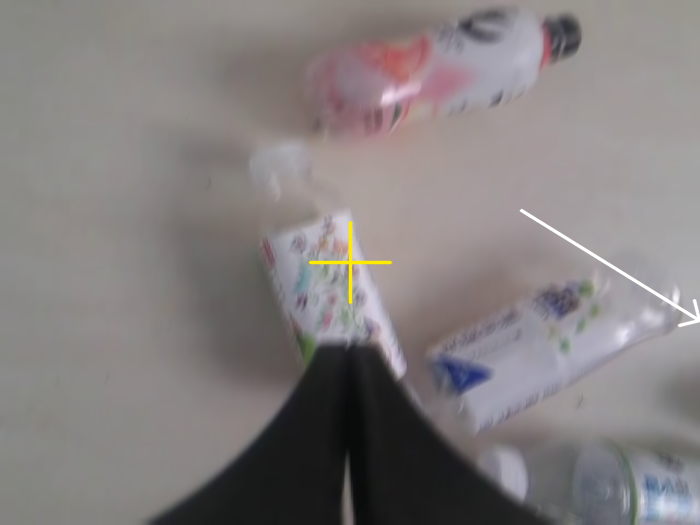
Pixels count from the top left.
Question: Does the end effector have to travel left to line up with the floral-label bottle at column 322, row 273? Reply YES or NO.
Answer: YES.

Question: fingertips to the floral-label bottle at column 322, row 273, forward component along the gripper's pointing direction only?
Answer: 7.9 inches.

